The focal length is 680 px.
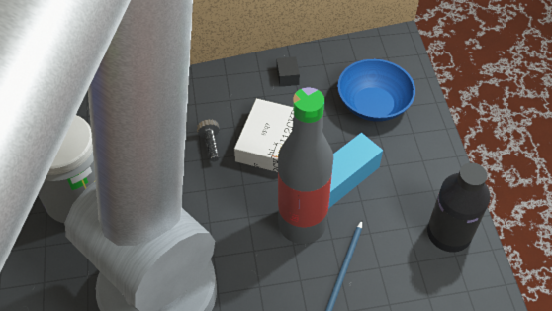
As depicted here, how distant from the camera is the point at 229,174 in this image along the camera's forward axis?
88.2 cm

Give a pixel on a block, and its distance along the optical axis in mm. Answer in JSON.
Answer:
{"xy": [288, 71], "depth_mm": 959}

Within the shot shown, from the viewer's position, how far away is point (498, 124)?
1.874 meters

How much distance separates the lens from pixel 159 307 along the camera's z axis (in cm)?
67.7

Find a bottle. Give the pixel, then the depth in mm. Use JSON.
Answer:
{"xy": [459, 208], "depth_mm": 741}

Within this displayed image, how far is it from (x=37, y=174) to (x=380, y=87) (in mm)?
690

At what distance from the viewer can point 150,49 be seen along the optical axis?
1.550ft

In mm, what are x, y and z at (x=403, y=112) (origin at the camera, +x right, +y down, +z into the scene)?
(171, -58, 904)

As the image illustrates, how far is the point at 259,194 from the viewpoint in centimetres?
86.4

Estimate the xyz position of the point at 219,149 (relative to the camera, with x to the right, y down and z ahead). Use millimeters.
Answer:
(-75, -8, 907)

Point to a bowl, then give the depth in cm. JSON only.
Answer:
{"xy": [376, 89], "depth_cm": 96.3}

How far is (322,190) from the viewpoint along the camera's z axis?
0.737 m

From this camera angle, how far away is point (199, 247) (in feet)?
2.172

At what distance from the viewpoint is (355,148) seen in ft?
2.817

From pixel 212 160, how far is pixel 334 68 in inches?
9.51
